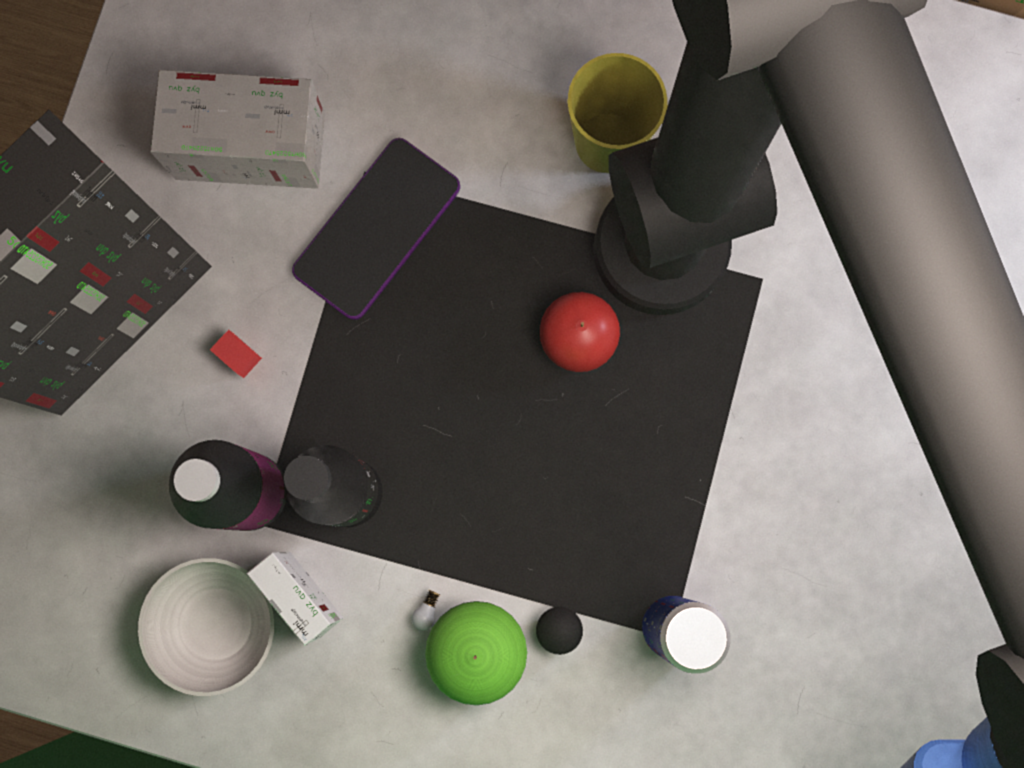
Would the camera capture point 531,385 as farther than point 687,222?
Yes

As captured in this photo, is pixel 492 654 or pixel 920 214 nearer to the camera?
pixel 920 214

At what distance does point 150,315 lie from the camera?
107.5 cm

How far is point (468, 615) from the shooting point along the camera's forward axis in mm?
1004

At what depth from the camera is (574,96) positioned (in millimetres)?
1037

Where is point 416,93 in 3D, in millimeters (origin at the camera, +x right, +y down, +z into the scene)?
(-87, -263, 1128)

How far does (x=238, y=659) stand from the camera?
3.453 ft

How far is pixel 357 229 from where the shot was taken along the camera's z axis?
1.102 meters

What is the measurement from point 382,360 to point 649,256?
0.297 meters

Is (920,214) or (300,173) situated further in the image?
(300,173)

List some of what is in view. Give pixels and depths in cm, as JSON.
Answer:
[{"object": "ball", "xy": [559, 630], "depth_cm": 102.6}, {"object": "can", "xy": [686, 633], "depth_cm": 93.4}]

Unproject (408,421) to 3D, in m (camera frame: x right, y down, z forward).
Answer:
(-0.090, 0.033, 1.088)

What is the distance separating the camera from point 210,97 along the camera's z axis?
1.042 meters

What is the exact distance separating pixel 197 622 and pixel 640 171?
535 millimetres

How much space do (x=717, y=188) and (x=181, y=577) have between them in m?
0.556

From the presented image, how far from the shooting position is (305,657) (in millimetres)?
1062

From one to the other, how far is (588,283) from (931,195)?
0.545m

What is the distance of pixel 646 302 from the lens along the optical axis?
1069 mm
